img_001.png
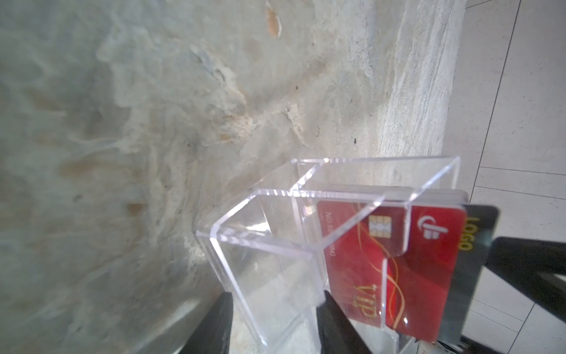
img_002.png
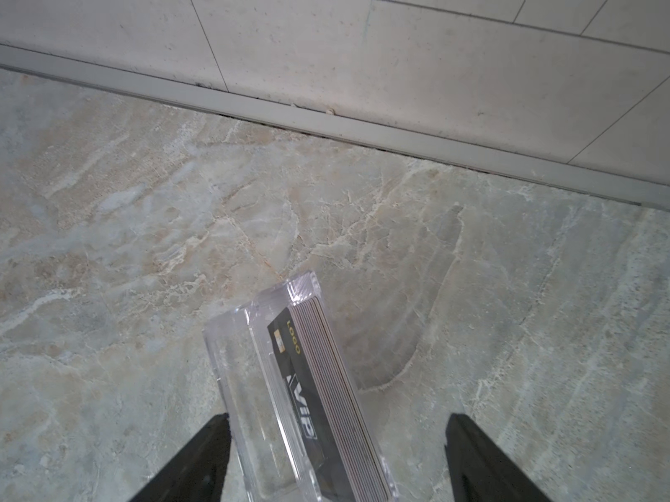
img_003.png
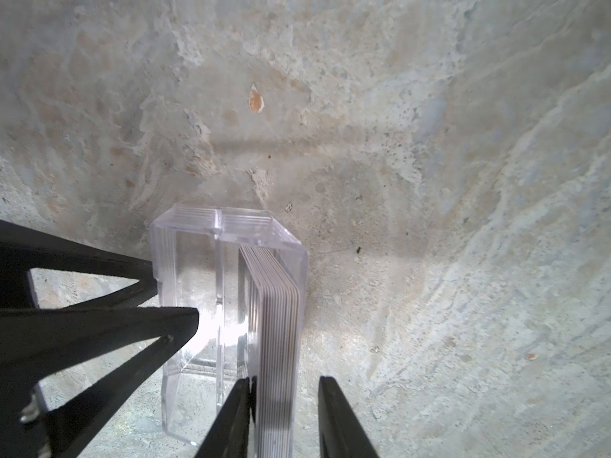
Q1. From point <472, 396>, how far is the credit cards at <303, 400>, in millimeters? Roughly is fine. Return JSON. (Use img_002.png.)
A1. {"value_mm": 117}

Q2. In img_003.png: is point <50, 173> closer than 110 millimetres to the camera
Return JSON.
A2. {"value": false}

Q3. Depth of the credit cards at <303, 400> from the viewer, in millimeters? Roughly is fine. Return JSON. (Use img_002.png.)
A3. {"value_mm": 134}

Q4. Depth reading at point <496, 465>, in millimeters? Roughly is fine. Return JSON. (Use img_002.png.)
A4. {"value_mm": 63}

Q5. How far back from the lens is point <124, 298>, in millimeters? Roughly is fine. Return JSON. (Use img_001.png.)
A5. {"value_mm": 64}

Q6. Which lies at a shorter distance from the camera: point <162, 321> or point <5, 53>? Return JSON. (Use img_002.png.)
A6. {"value": "point <162, 321>"}

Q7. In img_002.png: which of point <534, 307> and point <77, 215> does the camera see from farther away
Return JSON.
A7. {"value": "point <77, 215>"}

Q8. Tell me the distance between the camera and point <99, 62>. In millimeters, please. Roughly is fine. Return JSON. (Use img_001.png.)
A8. {"value_mm": 51}

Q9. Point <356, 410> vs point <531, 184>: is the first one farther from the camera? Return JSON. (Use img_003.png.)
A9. {"value": true}

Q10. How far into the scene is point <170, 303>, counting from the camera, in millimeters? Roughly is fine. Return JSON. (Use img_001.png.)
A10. {"value_mm": 75}

